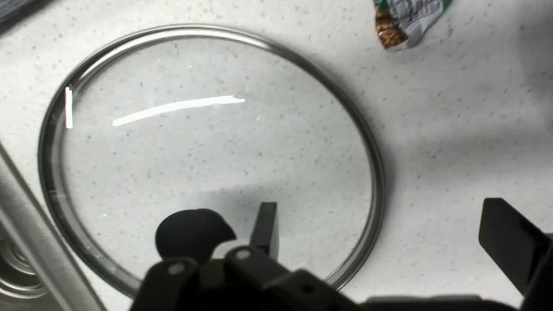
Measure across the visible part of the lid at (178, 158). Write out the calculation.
True size: about 26.9 cm
Opposite edges: (39, 164), (378, 151)
Apparent size = sqrt((378 - 39)^2 + (164 - 151)^2) = 339 px
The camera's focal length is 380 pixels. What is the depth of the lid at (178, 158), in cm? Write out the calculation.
Depth = focal length * true size / apparent size = 380 * 26.9 / 339 = 30.2 cm
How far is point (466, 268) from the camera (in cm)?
35.4
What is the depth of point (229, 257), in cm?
11.2
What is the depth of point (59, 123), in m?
0.29
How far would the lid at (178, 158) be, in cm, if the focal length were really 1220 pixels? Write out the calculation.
Depth = focal length * true size / apparent size = 1220 * 26.9 / 339 = 96.8 cm
